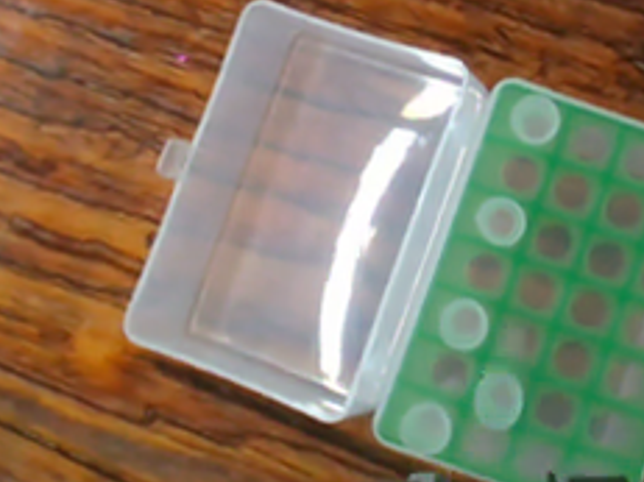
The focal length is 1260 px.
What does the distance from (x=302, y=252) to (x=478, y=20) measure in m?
0.132

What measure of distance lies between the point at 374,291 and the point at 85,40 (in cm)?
18.1

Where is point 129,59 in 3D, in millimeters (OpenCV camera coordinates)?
(-82, -78, 558)

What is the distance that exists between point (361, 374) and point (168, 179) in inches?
6.98

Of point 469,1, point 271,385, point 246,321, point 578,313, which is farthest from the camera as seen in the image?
point 469,1

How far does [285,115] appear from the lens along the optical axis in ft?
1.572

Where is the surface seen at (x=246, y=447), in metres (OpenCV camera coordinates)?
(-0.030, 0.086, 0.547)

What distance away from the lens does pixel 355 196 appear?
1.584 ft

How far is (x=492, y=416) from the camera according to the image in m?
0.395

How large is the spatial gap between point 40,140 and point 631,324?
286 millimetres

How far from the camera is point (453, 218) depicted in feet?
1.302

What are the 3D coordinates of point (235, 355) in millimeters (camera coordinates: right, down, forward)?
(-30, 41, 470)

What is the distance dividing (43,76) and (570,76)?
227mm

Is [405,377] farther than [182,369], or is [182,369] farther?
[182,369]

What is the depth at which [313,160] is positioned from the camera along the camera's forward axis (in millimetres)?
484

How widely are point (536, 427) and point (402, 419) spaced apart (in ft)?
0.137

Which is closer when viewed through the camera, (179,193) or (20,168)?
(179,193)

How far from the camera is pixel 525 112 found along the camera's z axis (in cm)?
39.5

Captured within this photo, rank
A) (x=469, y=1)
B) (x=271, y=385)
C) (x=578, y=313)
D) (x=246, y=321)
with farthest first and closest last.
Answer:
(x=469, y=1) → (x=246, y=321) → (x=271, y=385) → (x=578, y=313)

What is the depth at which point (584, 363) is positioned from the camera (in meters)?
0.392

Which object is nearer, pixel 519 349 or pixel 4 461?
pixel 519 349

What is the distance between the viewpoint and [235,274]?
0.485 m

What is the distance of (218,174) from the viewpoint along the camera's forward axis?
467 mm
